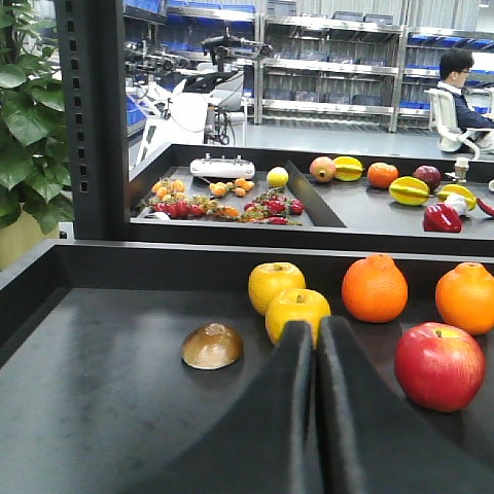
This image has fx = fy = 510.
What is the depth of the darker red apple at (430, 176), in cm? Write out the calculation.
Real size: about 7.7 cm
Opposite edges: (417, 166), (439, 183)
Apparent size = sqrt((439 - 417)^2 + (183 - 166)^2) = 28 px
Depth = focal length * real size / apparent size = 510 * 7.7 / 28 = 140.2 cm
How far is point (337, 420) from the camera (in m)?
0.078
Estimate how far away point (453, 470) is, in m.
0.063
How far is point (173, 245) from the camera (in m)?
0.771
